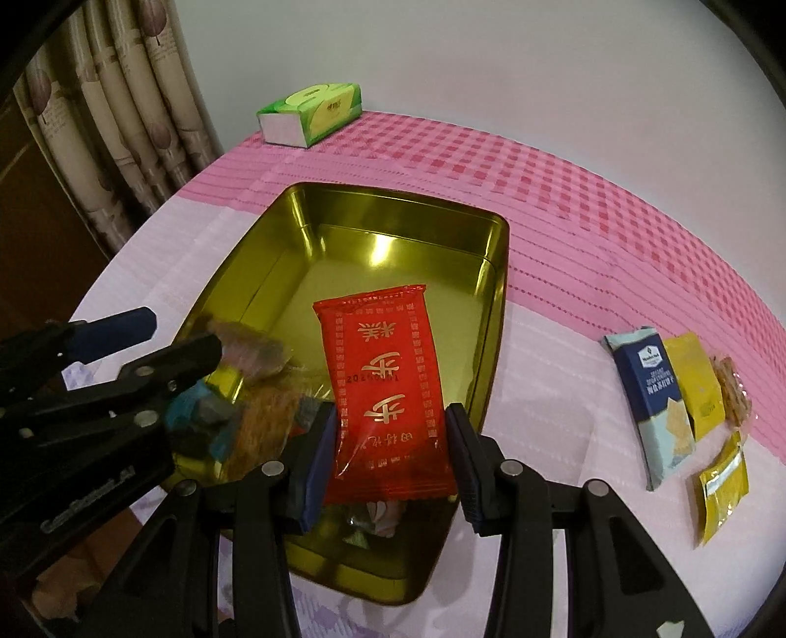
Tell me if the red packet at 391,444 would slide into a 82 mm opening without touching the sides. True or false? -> true
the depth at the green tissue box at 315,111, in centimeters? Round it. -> It's roughly 31 cm from the lens.
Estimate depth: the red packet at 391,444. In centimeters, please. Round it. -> Roughly 11 cm from the viewpoint.
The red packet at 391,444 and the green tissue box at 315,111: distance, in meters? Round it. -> I get 0.40 m.
